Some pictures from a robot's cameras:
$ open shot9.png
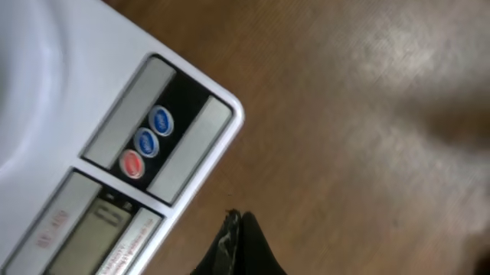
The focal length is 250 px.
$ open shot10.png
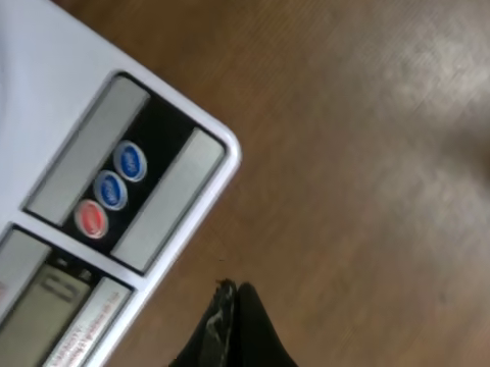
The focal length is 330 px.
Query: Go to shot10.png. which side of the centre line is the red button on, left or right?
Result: Left.
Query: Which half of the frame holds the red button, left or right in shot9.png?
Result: Left.
